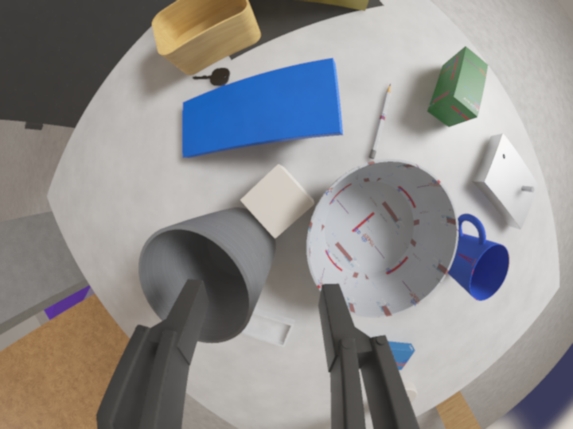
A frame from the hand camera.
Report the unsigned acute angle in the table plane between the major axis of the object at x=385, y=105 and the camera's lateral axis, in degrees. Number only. 73
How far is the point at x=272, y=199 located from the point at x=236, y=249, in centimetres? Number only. 8.2
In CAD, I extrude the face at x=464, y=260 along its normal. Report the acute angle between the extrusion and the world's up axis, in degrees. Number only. 86
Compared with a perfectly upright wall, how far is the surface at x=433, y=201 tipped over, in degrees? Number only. 12
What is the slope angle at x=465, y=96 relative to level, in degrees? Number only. 0
